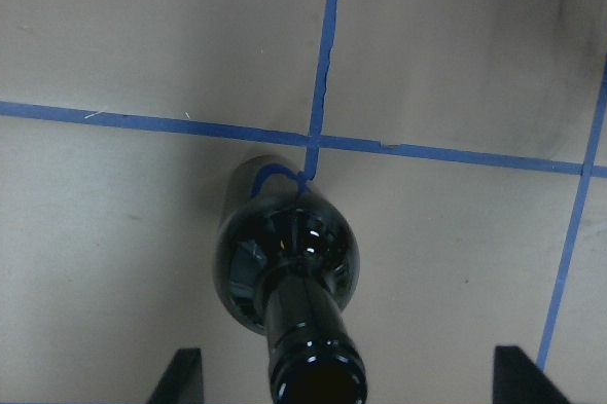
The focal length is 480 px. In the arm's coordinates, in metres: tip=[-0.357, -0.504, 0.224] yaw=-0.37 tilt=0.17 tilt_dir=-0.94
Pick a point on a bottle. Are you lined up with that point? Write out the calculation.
Bottle: at (287, 259)
Where the gripper would land: (344, 357)
Offset right in the image ≈ -0.014 m
Offset up in the image ≈ 0.019 m
Image right, in the arm's axes = (cos(yaw), sin(yaw)) = (cos(-0.37), sin(-0.37)) = (0.932, -0.362)
Image up, in the arm's axes = (-sin(yaw), cos(yaw)) = (0.362, 0.932)
Move = offset right · image right + offset up · image up = -0.014 · (0.932, -0.362) + 0.019 · (0.362, 0.932) = (-0.006, 0.023) m
New position = tip + move = (-0.357, -0.504) + (-0.006, 0.023) = (-0.363, -0.481) m
Distance to move = √((-0.006)² + 0.023²) = 0.024 m
Lined up (within 0.02 m)? 0.024 ≥ 0.02, so no
